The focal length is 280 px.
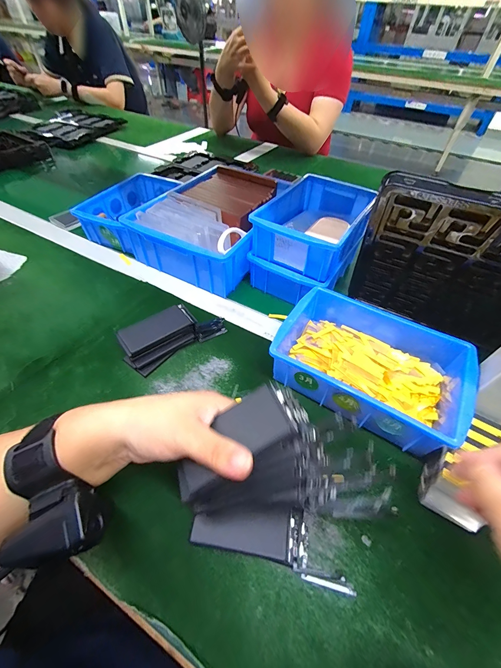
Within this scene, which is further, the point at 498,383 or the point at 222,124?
the point at 222,124

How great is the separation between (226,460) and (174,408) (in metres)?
0.054

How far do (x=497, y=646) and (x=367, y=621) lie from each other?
0.092m

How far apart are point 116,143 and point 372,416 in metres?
1.122

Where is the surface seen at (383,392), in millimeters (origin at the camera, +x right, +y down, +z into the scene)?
(151, 66, 316)

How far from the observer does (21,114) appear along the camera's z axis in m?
1.106

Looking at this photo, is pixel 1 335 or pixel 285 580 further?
pixel 1 335

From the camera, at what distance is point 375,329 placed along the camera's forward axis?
1.216ft

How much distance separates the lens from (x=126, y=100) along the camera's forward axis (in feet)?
4.347

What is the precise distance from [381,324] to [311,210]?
26.6 centimetres

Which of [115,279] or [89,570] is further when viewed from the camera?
[115,279]

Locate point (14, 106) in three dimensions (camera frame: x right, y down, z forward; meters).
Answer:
(-0.929, -0.895, 1.095)

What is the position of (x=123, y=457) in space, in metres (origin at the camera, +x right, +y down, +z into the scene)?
(-0.098, 0.096, 0.216)

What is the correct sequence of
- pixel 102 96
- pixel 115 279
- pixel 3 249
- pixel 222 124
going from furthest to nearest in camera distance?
pixel 102 96 > pixel 222 124 > pixel 3 249 > pixel 115 279

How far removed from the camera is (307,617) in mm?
215

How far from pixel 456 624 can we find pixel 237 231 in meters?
0.490

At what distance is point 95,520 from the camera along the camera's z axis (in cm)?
19.0

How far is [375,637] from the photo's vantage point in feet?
0.688

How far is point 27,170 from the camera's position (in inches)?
32.25

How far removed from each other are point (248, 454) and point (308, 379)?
0.493 ft

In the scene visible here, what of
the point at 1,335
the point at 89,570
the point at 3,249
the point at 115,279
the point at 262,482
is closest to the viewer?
the point at 262,482

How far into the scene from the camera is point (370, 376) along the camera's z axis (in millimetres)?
323

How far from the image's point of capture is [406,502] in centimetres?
26.8
